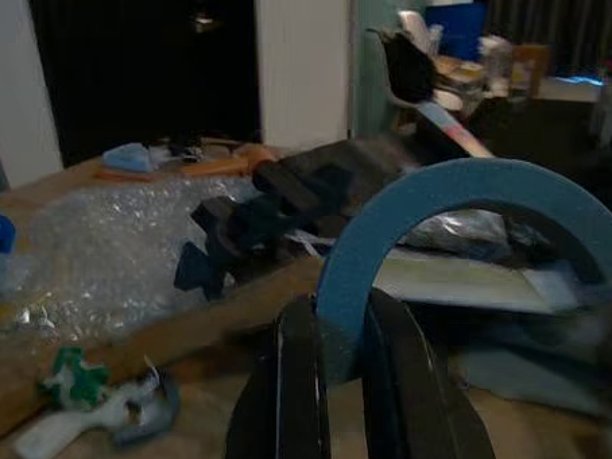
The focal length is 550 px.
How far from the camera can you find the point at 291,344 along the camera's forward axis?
0.086 metres

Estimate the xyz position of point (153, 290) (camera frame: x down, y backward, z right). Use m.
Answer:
(0.042, -0.376, -0.106)

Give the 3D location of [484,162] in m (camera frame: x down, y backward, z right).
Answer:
(-0.013, -0.103, 0.033)

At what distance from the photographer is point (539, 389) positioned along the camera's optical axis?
31.4 centimetres

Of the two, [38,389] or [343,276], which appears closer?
[343,276]

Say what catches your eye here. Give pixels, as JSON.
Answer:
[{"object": "blue foam ring", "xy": [477, 218]}]

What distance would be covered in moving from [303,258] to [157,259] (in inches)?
5.06

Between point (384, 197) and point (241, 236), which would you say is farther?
point (241, 236)

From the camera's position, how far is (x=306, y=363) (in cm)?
8.2

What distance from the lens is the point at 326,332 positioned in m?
0.099

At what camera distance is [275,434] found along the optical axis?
2.78 inches

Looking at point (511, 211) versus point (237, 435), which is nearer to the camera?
point (237, 435)

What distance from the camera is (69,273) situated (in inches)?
14.88

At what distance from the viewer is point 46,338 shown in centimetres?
35.4

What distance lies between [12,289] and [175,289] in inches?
4.44

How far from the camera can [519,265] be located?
1.311 ft

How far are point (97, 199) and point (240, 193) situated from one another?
0.112 m

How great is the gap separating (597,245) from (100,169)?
0.745m
